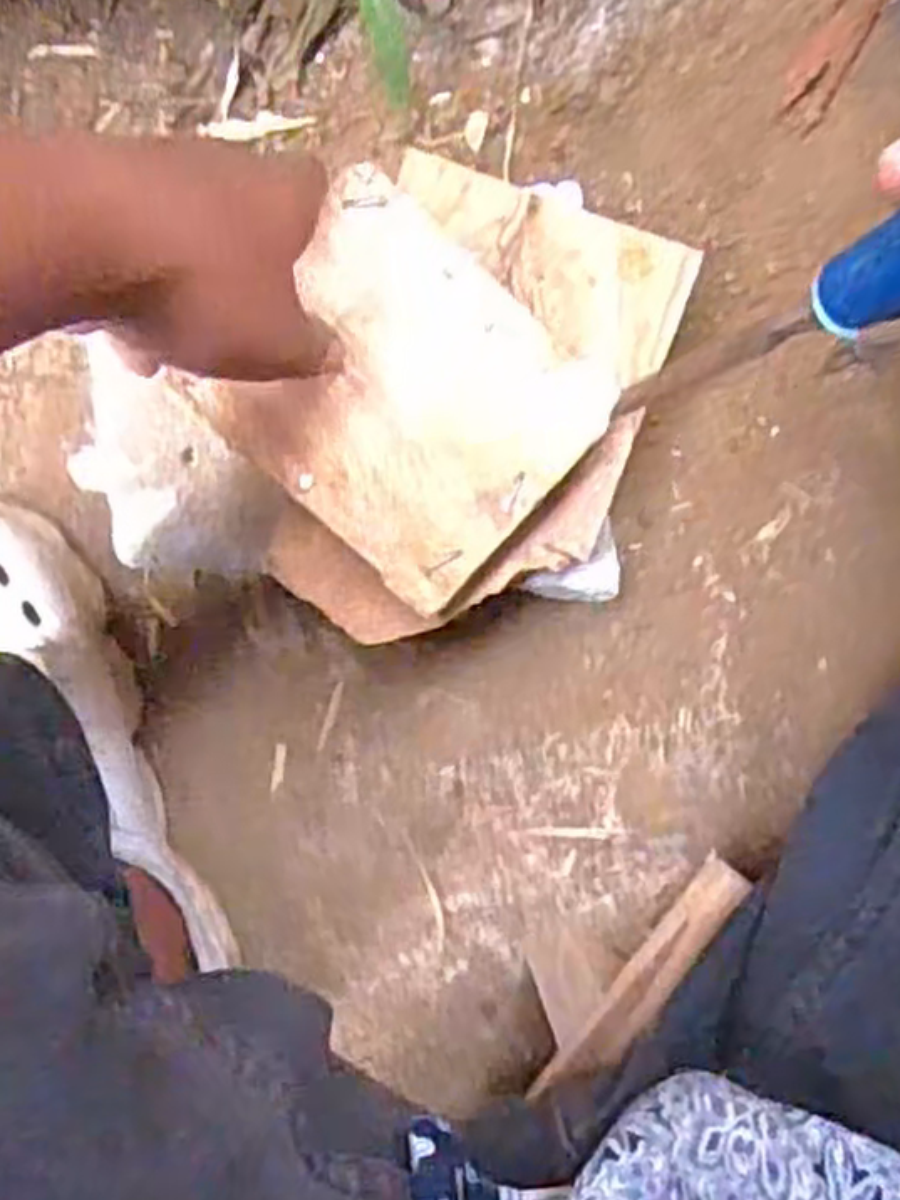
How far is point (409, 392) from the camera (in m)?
0.42
